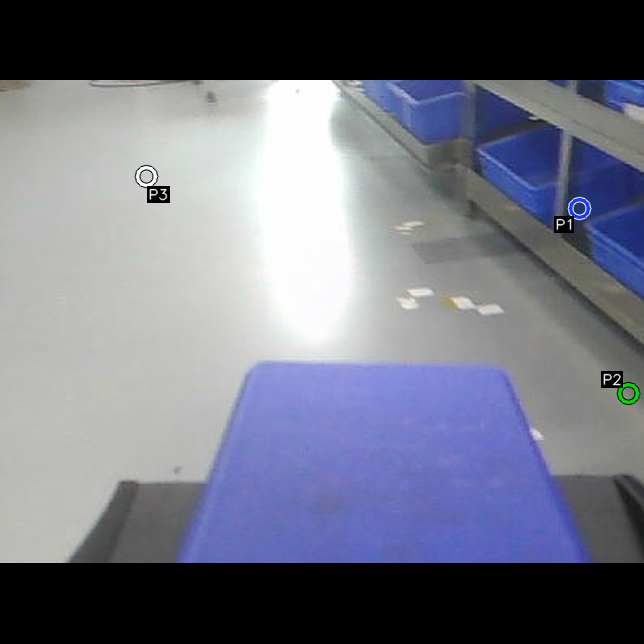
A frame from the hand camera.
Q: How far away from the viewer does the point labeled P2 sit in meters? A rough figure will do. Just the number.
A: 1.8
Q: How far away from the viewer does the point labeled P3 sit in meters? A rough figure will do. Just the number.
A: 3.4
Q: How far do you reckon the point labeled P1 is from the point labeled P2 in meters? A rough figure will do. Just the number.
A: 0.6
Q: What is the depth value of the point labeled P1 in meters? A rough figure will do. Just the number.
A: 2.2
